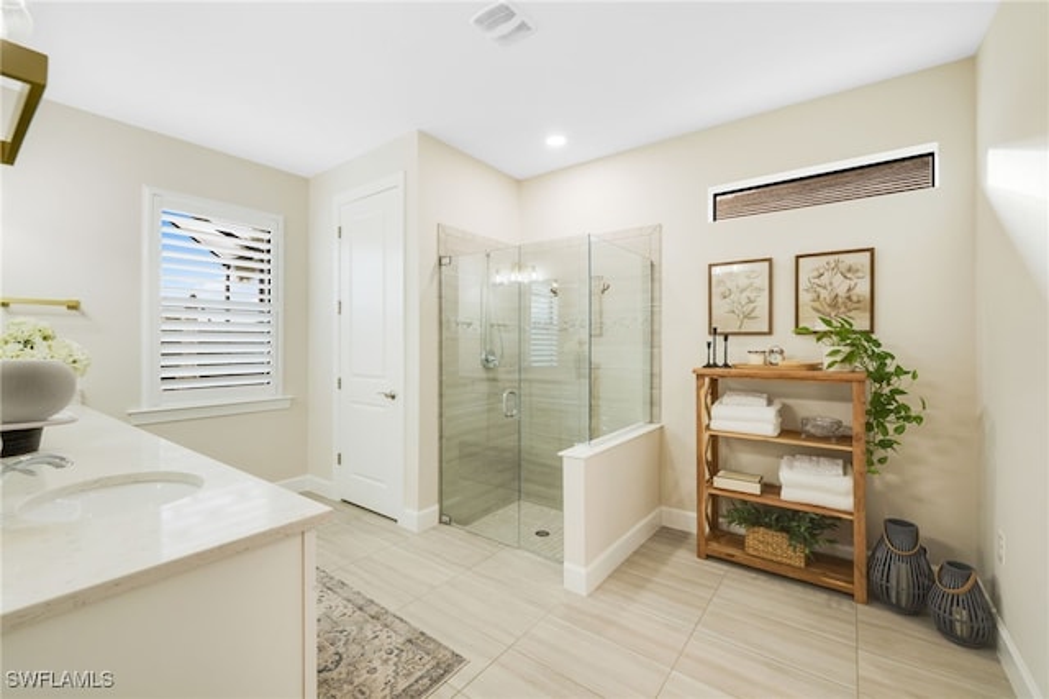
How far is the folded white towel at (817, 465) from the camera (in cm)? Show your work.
Opposite edges: (781, 461), (846, 468)
Actual span ≈ 35.6 cm
Apparent span = √((846 - 781)² + (468 - 461)²) = 65 px
Focal length ≈ 450 px
Distance from the camera = focal length · actual span / apparent span = 450 · 35.6 / 65 = 246.5 cm
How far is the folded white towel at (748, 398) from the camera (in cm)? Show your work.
Opposite edges: (720, 398), (770, 400)
Actual span ≈ 29.7 cm
Apparent span = √((770 - 720)² + (400 - 398)²) = 50 px
Distance from the camera = focal length · actual span / apparent span = 450 · 29.7 / 50 = 267.3 cm
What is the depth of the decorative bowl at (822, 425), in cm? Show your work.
Opposite edges: (800, 424), (843, 428)
Actual span ≈ 23.7 cm
Apparent span = √((843 - 800)² + (428 - 424)²) = 43 px
Distance from the camera = focal length · actual span / apparent span = 450 · 23.7 / 43 = 248.0 cm
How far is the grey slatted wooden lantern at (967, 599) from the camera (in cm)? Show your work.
Opposite edges: (944, 561), (978, 649)
Actual span ≈ 40.3 cm
Apparent span = √((978 - 944)² + (649 - 561)²) = 94 px
Distance from the camera = focal length · actual span / apparent span = 450 · 40.3 / 94 = 192.9 cm
